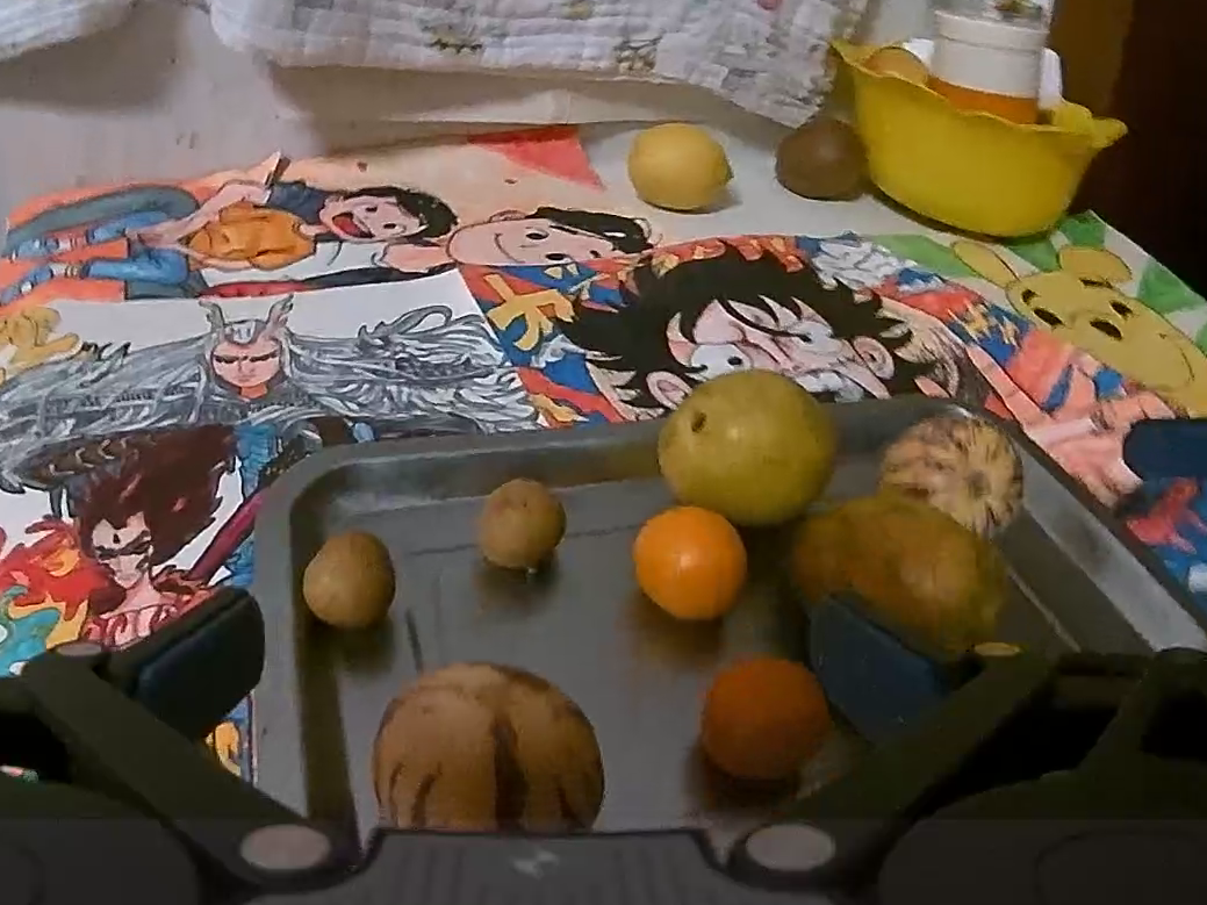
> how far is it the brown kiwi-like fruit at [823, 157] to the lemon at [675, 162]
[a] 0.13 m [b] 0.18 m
[a] 0.13 m
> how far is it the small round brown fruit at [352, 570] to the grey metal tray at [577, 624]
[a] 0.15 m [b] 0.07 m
[b] 0.07 m
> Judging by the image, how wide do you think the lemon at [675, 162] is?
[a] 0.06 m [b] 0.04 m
[a] 0.06 m
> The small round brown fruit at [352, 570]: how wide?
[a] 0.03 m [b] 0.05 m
[a] 0.03 m
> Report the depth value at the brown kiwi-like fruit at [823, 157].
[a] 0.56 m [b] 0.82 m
[a] 0.56 m
